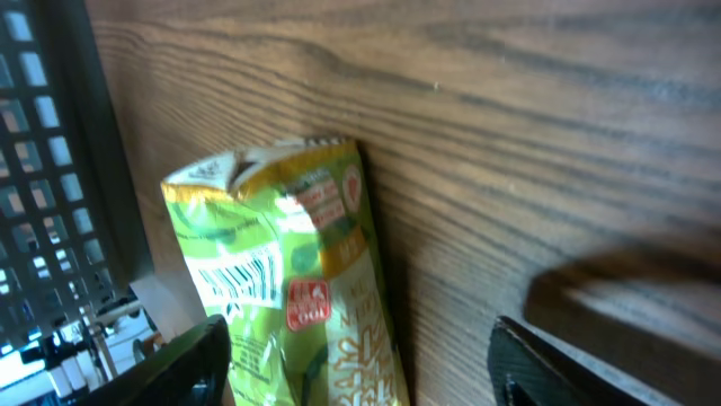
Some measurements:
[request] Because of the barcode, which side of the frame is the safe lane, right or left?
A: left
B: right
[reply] B
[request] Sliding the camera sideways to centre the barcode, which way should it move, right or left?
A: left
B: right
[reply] A
